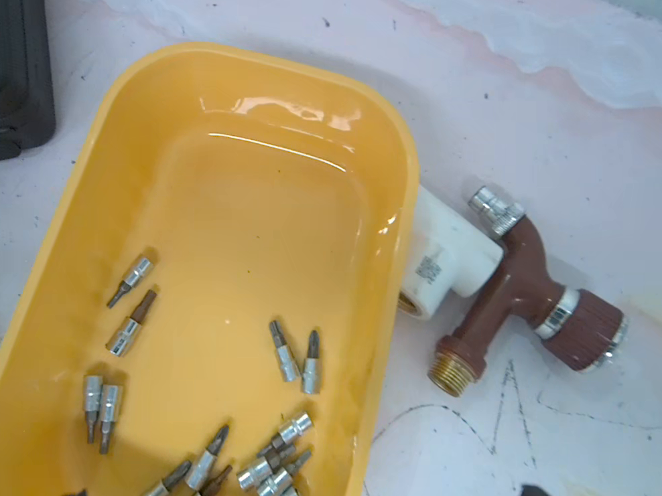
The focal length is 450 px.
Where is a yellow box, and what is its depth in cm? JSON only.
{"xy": [245, 171], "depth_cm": 28.6}
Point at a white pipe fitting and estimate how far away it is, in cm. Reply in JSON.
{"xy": [455, 257], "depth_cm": 24.1}
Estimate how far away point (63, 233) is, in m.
0.21
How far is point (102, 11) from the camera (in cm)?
32.0
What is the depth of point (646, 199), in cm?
29.1
